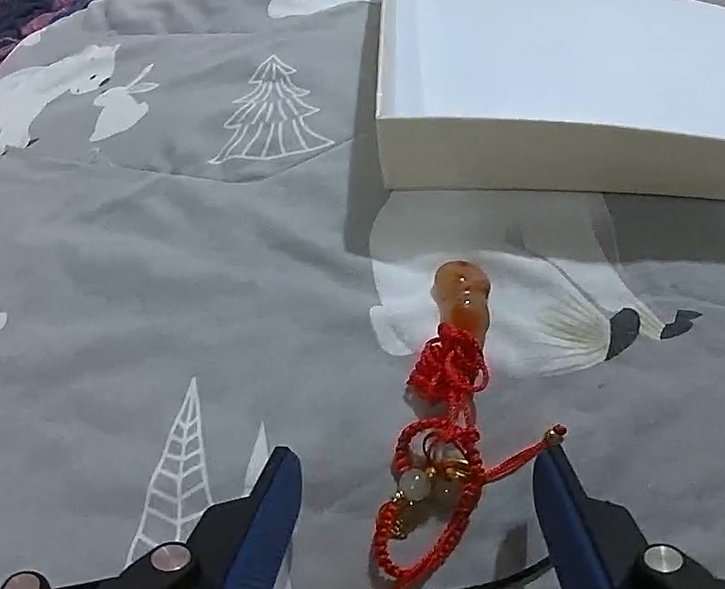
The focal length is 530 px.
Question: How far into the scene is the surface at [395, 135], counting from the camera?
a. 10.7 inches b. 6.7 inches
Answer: b

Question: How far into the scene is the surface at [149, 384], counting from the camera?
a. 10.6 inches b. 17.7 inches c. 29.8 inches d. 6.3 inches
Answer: d

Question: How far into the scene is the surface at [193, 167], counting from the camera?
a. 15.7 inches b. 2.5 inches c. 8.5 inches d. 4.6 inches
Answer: c

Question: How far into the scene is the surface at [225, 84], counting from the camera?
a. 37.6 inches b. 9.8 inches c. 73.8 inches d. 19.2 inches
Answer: b

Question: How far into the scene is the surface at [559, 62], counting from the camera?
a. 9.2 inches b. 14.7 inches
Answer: a

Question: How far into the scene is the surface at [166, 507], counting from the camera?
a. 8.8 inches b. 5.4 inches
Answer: b

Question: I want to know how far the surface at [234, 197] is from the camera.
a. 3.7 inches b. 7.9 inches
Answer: b

